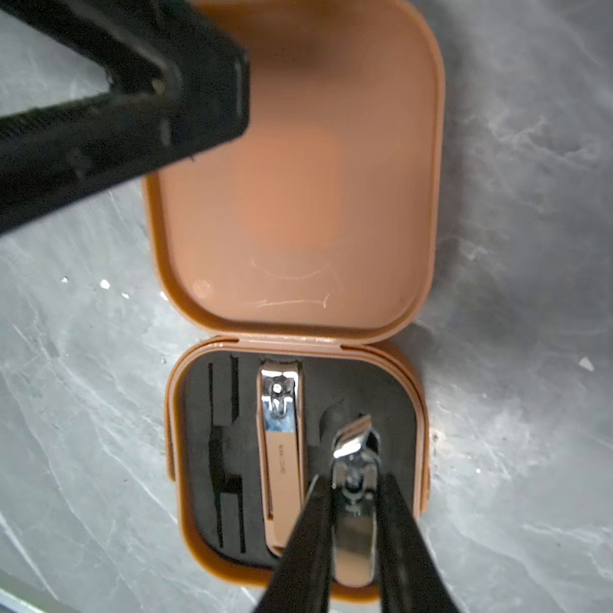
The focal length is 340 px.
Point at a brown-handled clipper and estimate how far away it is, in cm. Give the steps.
Location: (281, 377)
Edge pixels: (260, 458), (303, 456)
Span in the image = sqrt((303 - 260)^2 + (458 - 456)^2) = 43 px
Real span ≈ 1.8 cm
Distance = focal length * real span / span in the image = 340 * 1.8 / 43 = 14.2 cm
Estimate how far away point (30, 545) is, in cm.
19.4
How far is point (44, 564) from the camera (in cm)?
19.5
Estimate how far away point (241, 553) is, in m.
0.153
